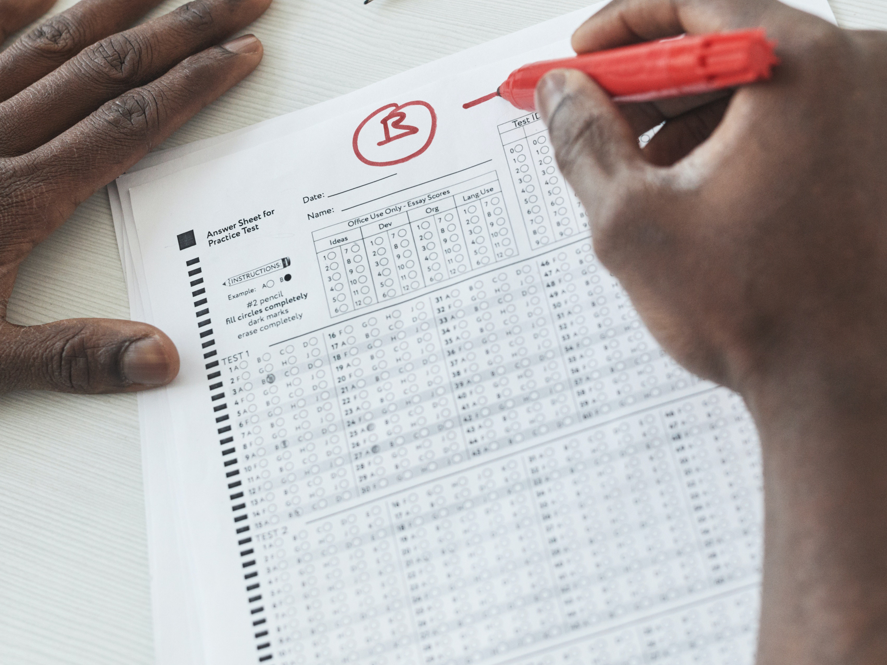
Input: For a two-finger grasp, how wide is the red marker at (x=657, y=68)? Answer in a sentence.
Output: The breadth of the red marker at (x=657, y=68) is about 1.5 cm.
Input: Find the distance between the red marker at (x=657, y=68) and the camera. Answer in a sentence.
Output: The z-distance from the camera to the red marker at (x=657, y=68) is 35.2 cm.
